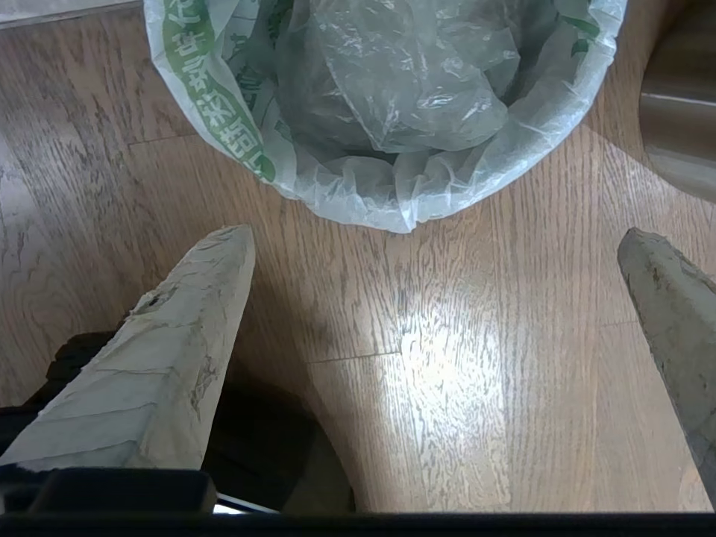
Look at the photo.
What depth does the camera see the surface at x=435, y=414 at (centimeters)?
It's about 66.7 cm away.
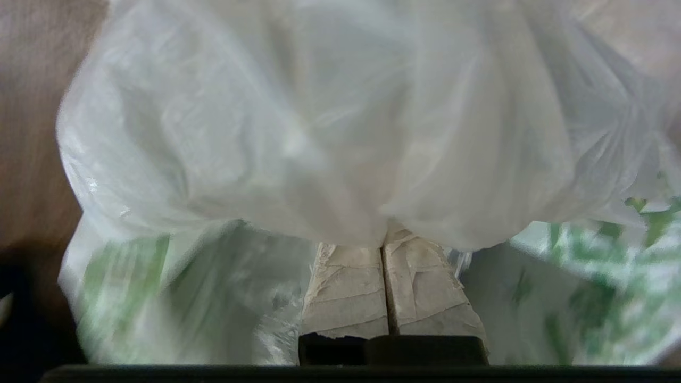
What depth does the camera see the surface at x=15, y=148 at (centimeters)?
It's about 43.1 cm away.
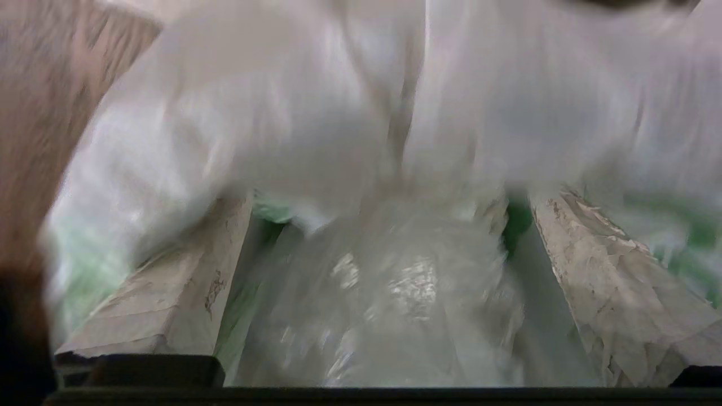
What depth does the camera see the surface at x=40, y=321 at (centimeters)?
It's about 45.1 cm away.
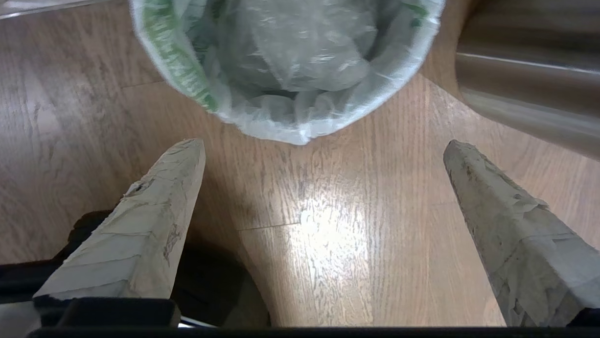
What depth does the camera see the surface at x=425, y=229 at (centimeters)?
It's about 64.2 cm away.
